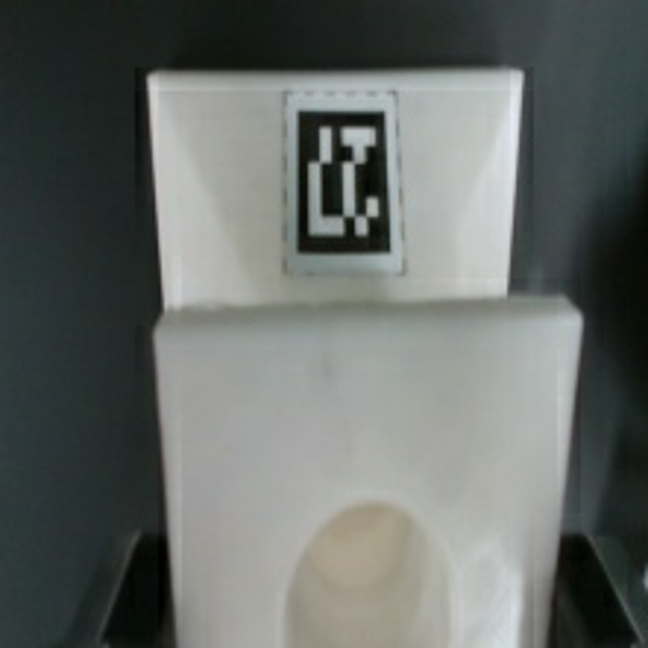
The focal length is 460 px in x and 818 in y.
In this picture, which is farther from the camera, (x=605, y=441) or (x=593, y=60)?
(x=605, y=441)

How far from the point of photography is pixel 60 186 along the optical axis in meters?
0.122

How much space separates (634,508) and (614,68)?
79 mm

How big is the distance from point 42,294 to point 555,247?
0.466 feet

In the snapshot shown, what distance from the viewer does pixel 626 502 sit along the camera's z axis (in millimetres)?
147

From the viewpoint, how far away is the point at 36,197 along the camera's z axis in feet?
0.400

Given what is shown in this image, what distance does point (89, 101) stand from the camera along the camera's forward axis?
0.388 ft

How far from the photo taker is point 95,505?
0.455 feet

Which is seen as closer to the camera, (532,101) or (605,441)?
(532,101)

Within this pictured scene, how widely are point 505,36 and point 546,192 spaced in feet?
0.089

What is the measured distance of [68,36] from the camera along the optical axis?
115mm

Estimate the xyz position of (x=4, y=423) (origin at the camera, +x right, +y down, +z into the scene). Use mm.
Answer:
(-91, 16, 132)

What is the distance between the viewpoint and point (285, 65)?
118 mm

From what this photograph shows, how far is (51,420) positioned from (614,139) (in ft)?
0.536

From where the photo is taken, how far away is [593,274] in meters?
0.133

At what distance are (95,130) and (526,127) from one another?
11.3 cm

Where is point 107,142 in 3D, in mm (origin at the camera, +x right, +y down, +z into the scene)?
(-56, -26, 120)

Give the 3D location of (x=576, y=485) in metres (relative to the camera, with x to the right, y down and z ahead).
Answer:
(0.079, 0.028, 0.145)

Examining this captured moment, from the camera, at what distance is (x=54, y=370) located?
0.131 m

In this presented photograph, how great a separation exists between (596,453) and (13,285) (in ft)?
0.562
